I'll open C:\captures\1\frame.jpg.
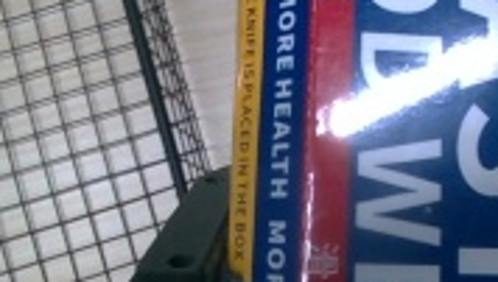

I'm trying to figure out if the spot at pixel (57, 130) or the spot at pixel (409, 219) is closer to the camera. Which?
the spot at pixel (409, 219)
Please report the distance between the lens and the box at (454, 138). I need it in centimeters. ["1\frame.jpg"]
7.4 cm
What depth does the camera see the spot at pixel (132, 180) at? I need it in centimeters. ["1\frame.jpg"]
27.0 cm
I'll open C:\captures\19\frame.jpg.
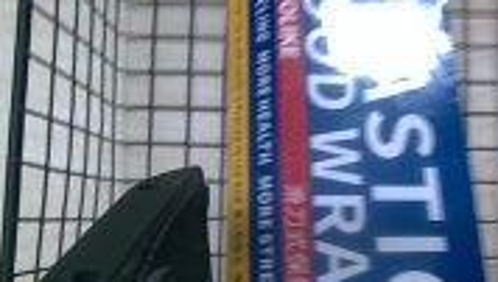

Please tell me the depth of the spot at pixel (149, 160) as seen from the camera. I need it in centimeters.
22.3 cm
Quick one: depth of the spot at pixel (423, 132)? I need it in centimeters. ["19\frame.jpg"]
11.9 cm
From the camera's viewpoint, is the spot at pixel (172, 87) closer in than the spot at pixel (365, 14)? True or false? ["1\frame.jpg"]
false
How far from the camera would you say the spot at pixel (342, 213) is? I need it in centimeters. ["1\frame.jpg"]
7.3 cm
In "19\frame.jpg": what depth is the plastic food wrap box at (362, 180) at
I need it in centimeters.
11.5 cm
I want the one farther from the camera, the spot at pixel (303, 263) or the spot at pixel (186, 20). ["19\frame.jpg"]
the spot at pixel (186, 20)
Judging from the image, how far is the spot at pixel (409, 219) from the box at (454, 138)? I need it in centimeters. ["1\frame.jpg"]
1.2 cm
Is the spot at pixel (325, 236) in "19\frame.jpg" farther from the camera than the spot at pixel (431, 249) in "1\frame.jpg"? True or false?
true
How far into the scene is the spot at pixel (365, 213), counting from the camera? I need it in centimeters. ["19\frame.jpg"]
11.2 cm
